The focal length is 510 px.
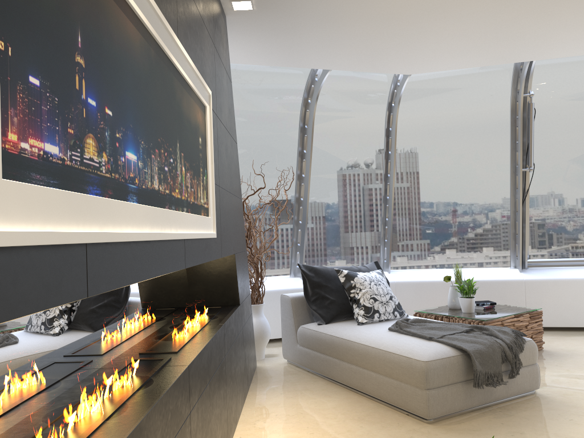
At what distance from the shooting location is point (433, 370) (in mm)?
3345

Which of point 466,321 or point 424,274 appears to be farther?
point 424,274

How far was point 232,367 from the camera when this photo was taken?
3357mm

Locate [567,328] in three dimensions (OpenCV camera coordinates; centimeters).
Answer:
(339, 134, 622)

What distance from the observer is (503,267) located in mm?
6693

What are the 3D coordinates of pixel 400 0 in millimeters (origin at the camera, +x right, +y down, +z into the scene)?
(760, -1539, 3559)

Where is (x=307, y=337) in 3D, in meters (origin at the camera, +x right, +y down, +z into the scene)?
(0.14, 1.09, 4.65)

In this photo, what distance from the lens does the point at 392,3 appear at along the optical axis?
11.8ft

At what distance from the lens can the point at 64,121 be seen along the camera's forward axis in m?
1.04

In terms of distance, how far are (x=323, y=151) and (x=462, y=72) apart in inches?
74.3

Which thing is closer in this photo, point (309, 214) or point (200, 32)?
point (200, 32)

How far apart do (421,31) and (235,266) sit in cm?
243

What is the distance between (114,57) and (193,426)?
1.52 m

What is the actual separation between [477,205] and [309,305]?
118 inches

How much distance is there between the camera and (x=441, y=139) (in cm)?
644

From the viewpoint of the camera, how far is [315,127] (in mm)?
6236

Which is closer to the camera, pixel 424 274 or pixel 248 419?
pixel 248 419

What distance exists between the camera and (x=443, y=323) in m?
4.17

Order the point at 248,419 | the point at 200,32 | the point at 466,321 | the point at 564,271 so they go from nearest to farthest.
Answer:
the point at 200,32 → the point at 248,419 → the point at 466,321 → the point at 564,271

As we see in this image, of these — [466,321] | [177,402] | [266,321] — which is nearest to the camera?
[177,402]

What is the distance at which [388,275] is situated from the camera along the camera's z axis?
6.69 m

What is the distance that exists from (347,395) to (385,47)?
2970mm

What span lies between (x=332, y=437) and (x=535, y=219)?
454cm
